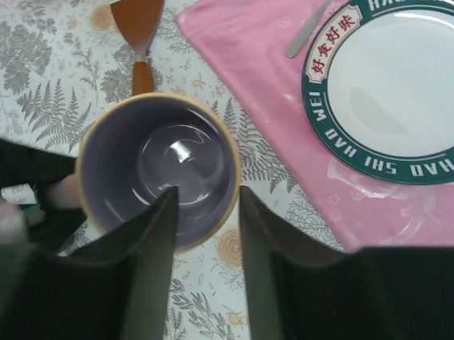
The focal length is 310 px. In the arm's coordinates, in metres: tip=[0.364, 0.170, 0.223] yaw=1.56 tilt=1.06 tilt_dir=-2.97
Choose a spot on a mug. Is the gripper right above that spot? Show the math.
Mug: pixel (155, 142)
Spot straight below the gripper: (227, 194)
Gap right in the image ≈ -0.058 m
Gap up in the image ≈ 0.037 m
Image right, in the arm's axes = (cos(yaw), sin(yaw)) = (cos(1.56), sin(1.56)) = (0.011, 1.000)
Image up, in the arm's axes = (-sin(yaw), cos(yaw)) = (-1.000, 0.011)
Move = gap right · image right + gap up · image up = -0.058 · (0.011, 1.000) + 0.037 · (-1.000, 0.011) = (-0.038, -0.058) m
New position = tip + move = (0.364, 0.170) + (-0.038, -0.058) = (0.326, 0.112) m
Distance to move = √((-0.038)² + (-0.058)²) = 0.069 m
Lined up (within 0.02 m)? 0.069 ≥ 0.02, so no
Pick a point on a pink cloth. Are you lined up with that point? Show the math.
Pink cloth: pixel (241, 26)
Spot straight below the gripper: (227, 194)
Gap right in the image ≈ -0.025 m (measured in the arm's xy plane; from this camera angle, the point appears right of the landing spot)
Gap up in the image ≈ 0.200 m
Image right, in the arm's axes = (cos(yaw), sin(yaw)) = (cos(1.56), sin(1.56)) = (0.011, 1.000)
Image up, in the arm's axes = (-sin(yaw), cos(yaw)) = (-1.000, 0.011)
Move = gap right · image right + gap up · image up = -0.025 · (0.011, 1.000) + 0.200 · (-1.000, 0.011) = (-0.200, -0.023) m
New position = tip + move = (0.364, 0.170) + (-0.200, -0.023) = (0.164, 0.147) m
Distance to move = √((-0.200)² + (-0.023)²) = 0.201 m
Lined up (within 0.02 m)? 0.201 ≥ 0.02, so no
